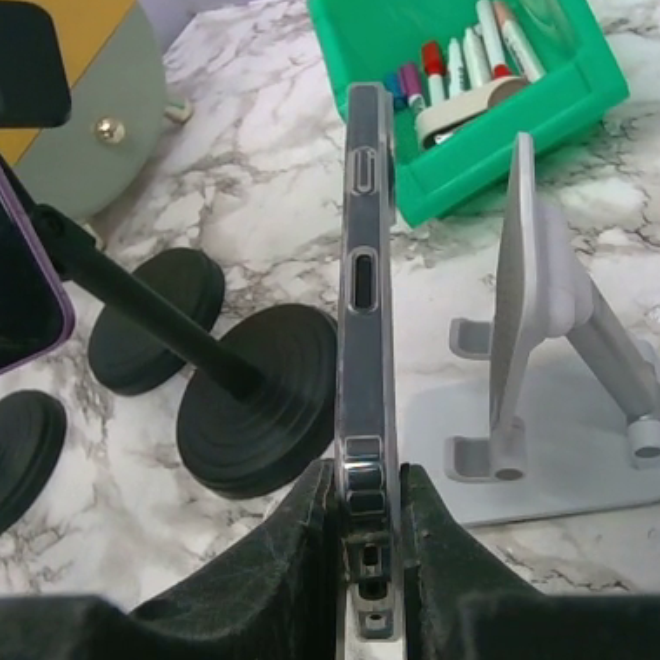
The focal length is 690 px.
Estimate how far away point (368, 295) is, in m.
0.138
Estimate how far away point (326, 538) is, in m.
0.103
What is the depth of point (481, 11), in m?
0.421
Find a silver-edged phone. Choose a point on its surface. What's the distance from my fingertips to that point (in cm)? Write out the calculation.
Where the fingertips would meet: at (372, 479), depth ≈ 14.9 cm
Silver-edged phone: at (366, 316), depth ≈ 13.5 cm
Forward = object depth - fingertip depth = 13.5 - 14.9 = -1.4 cm
Right of the fingertips ≈ -0.1 cm
Down from the fingertips ≈ -3.4 cm
Total distance = sqrt(forward^2 + right^2 + down^2) = sqrt((-1.4)^2 + (-0.1)^2 + (-3.4)^2) = 3.7 cm
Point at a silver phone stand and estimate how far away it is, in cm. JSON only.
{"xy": [549, 359], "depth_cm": 29.4}
